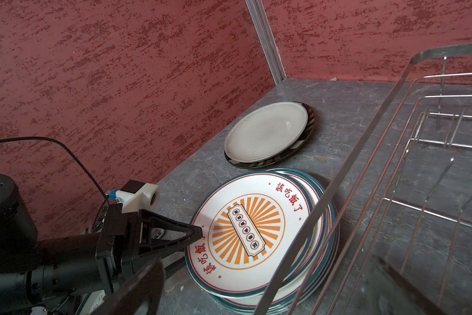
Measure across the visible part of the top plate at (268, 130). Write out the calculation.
Real span ≈ 20.3 cm
Edge pixels: (225, 152), (306, 112)
Span in the image = √((306 - 225)² + (152 - 112)²) = 90 px
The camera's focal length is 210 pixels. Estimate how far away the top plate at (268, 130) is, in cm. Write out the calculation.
Distance = focal length · real span / span in the image = 210 · 20.3 / 90 = 47.4 cm
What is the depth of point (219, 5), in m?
0.606
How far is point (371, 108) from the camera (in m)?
0.428
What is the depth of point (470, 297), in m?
0.185
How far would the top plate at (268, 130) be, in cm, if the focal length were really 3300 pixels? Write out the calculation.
Distance = focal length · real span / span in the image = 3300 · 20.3 / 90 = 744.3 cm
